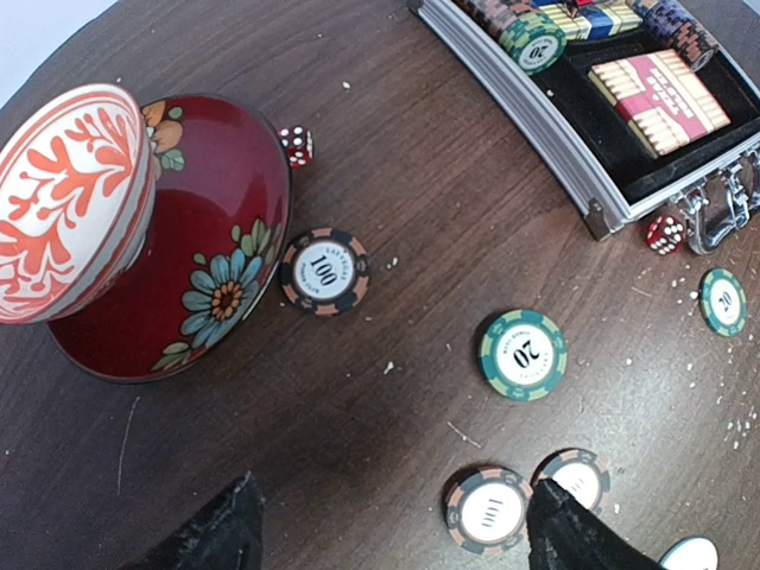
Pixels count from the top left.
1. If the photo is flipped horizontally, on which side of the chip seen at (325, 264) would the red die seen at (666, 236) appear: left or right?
left
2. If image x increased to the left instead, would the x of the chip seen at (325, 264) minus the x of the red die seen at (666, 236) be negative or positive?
positive
